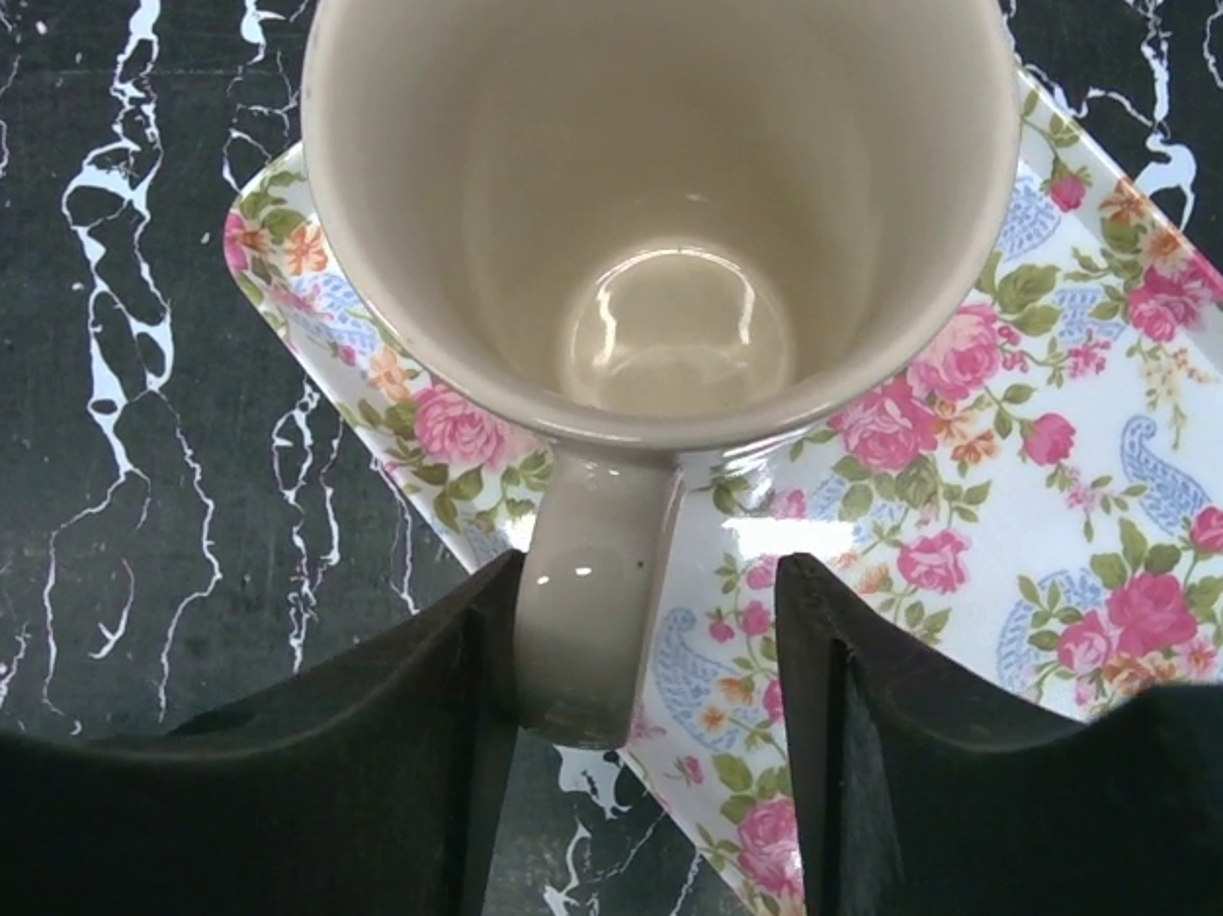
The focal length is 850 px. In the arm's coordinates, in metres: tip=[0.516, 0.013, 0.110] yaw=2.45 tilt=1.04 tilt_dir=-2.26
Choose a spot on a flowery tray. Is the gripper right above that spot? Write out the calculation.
Flowery tray: pixel (1104, 499)
Going straight down, the gripper lands at: (650, 569)
Error right in the image ≈ 0.127 m
Error up in the image ≈ 0.024 m
Image right, in the arm's axes = (cos(yaw), sin(yaw)) = (cos(2.45), sin(2.45)) = (-0.770, 0.638)
Image up, in the arm's axes = (-sin(yaw), cos(yaw)) = (-0.638, -0.770)
Move = error right * image right + error up * image up = 0.127 * (-0.770, 0.638) + 0.024 * (-0.638, -0.770) = (-0.113, 0.063) m
Target = tip + move = (0.516, 0.013) + (-0.113, 0.063) = (0.403, 0.076) m
Length of the move = sqrt((-0.113)^2 + 0.063^2) = 0.129 m
Lined up (within 0.02 m)? 0.129 >= 0.02, so no
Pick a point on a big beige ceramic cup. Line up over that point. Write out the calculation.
Big beige ceramic cup: pixel (661, 188)
Going straight down, the gripper lands at: (650, 569)
Error right in the image ≈ 0.001 m
Error up in the image ≈ 0.075 m
Image right, in the arm's axes = (cos(yaw), sin(yaw)) = (cos(2.45), sin(2.45)) = (-0.770, 0.638)
Image up, in the arm's axes = (-sin(yaw), cos(yaw)) = (-0.638, -0.770)
Move = error right * image right + error up * image up = 0.001 * (-0.770, 0.638) + 0.075 * (-0.638, -0.770) = (-0.049, -0.057) m
Target = tip + move = (0.516, 0.013) + (-0.049, -0.057) = (0.467, -0.044) m
Length of the move = sqrt((-0.049)^2 + (-0.057)^2) = 0.075 m
Lined up before moving (within 0.02 m)? 0.075 >= 0.02, so no
